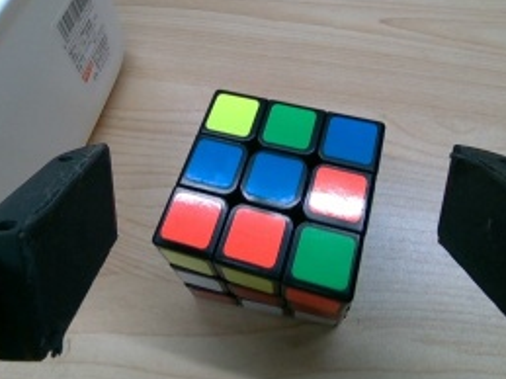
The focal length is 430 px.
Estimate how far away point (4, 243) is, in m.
0.062
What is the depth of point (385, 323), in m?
0.155
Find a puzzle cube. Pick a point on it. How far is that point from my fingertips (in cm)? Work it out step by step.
Where the fingertips would meet: at (277, 178), depth ~ 11.2 cm
Puzzle cube: at (260, 237), depth ~ 11.5 cm
Forward = object depth - fingertip depth = 11.5 - 11.2 = 0.3 cm
Right of the fingertips ~ -0.4 cm
Down from the fingertips ~ 1.6 cm
Straight-line distance = sqrt(forward**2 + right**2 + down**2) = sqrt(0.3**2 + (-0.4)**2 + 1.6**2) = 1.7 cm
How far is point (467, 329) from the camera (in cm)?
15.2
